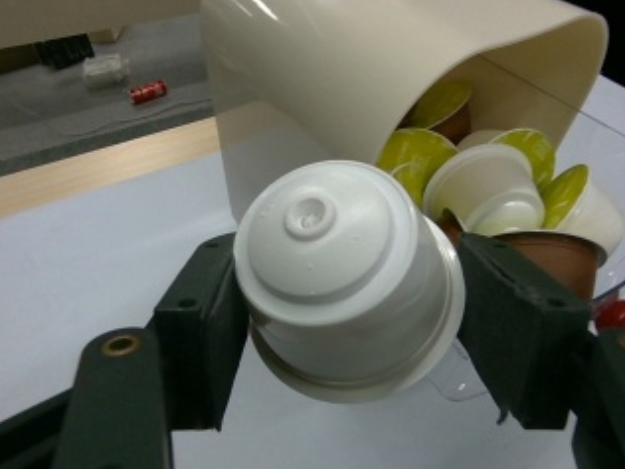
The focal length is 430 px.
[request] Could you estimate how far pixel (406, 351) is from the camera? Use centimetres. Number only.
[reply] 8.5
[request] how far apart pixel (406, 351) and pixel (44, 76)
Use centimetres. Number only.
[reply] 218.6
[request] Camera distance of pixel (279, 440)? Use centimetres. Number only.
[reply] 25.2
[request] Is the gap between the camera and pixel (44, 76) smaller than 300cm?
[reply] Yes.
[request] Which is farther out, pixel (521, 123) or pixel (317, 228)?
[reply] pixel (521, 123)
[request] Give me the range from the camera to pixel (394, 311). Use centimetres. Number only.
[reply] 7.7
